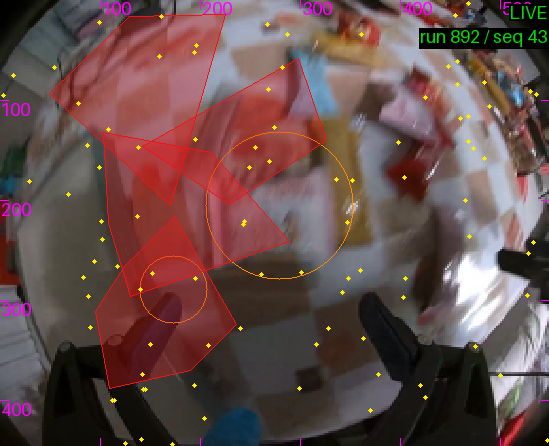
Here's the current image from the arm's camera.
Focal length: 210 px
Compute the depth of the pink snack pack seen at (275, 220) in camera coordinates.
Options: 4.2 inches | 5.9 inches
5.9 inches
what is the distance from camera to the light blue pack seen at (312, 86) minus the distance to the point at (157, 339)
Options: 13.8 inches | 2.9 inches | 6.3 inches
2.9 inches
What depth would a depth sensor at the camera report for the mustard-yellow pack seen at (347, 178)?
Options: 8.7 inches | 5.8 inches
5.8 inches
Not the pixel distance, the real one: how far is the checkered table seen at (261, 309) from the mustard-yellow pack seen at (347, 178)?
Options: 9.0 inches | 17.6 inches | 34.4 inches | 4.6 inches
4.6 inches
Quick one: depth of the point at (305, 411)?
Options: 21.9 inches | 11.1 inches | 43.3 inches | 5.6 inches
5.6 inches
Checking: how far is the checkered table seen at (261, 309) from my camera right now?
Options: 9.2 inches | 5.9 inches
5.9 inches
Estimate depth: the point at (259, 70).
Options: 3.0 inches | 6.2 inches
6.2 inches
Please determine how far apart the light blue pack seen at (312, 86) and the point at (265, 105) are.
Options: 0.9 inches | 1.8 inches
1.8 inches
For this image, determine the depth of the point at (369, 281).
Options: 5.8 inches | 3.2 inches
5.8 inches
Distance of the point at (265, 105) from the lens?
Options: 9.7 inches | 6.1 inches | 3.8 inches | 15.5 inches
6.1 inches
